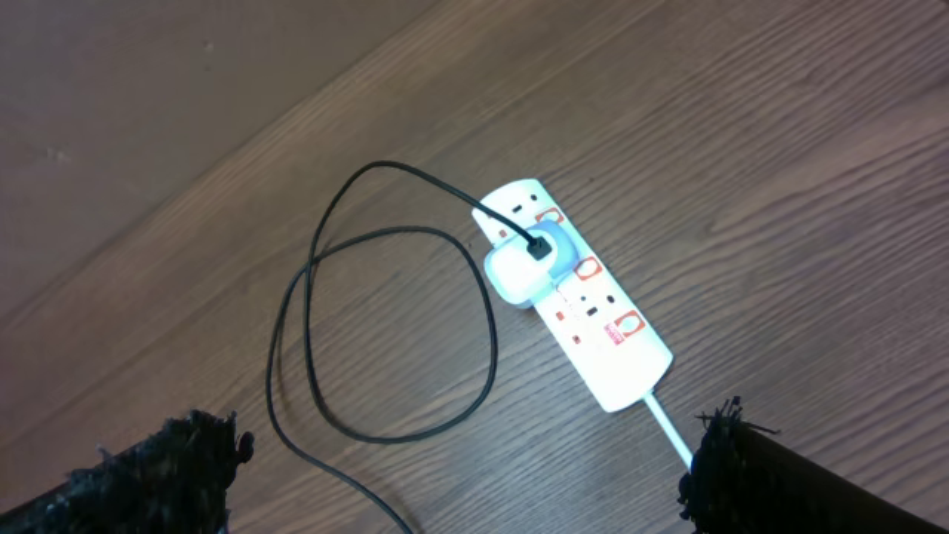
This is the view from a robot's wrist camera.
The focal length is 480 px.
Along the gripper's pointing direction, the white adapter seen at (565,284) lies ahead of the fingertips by 27 cm.
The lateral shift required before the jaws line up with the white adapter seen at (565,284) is 7 cm right.
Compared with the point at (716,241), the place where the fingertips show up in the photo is lower.
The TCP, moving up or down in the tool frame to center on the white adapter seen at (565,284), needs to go 10 cm down.
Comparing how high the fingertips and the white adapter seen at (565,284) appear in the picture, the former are lower.
